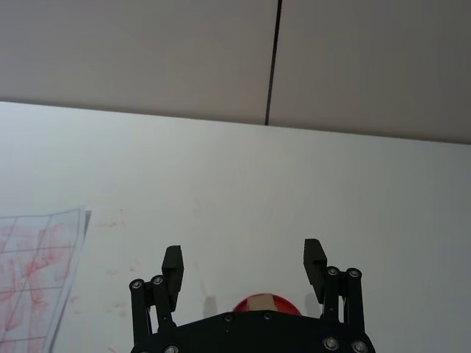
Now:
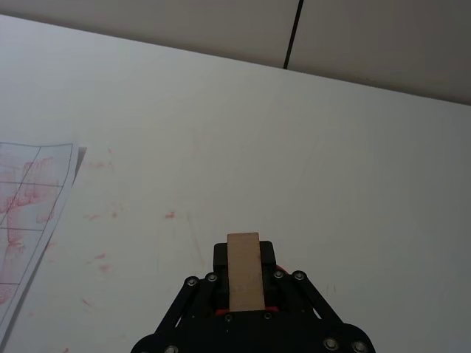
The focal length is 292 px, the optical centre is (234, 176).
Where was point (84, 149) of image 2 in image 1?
[89, 212]
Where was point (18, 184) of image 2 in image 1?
[34, 250]
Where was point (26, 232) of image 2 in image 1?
[47, 290]
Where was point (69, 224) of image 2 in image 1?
[84, 279]
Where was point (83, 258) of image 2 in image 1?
[99, 307]
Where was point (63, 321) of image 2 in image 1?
out of view
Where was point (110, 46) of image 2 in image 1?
[107, 120]
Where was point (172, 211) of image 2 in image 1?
hidden
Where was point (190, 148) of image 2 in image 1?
[184, 201]
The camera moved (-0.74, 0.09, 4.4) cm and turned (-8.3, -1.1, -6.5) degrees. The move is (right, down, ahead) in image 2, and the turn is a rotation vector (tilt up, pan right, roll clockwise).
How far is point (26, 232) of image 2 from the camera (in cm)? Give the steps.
In image 1: (47, 290)
Lens distortion: small
With the camera's turn undone = (47, 290) rotated by (8.3, 1.1, 6.5) degrees = (53, 223)
Disparity in x = 53 − 26 = 27 px
Pixels from centre = 53 − 234 = -181 px
Depth = (focal length × move right − pixels from centre × move ahead) / disparity = (292 × (-0.74) − (-181) × 4.4) / 27 = (-216.08 − (-796.4)) / 27 = 580.32 / 27 = 21.5 cm
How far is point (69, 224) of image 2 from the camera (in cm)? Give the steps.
In image 1: (84, 279)
Lens distortion: small
With the camera's turn undone = (84, 279) rotated by (8.3, 1.1, 6.5) degrees = (88, 217)
Disparity in x = 88 − 69 = 19 px
Pixels from centre = 88 − 234 = -146 px
Depth = (focal length × move right − pixels from centre × move ahead) / disparity = (292 × (-0.74) − (-146) × 4.4) / 19 = (-216.08 − (-642.4)) / 19 = 426.32 / 19 = 22.4 cm
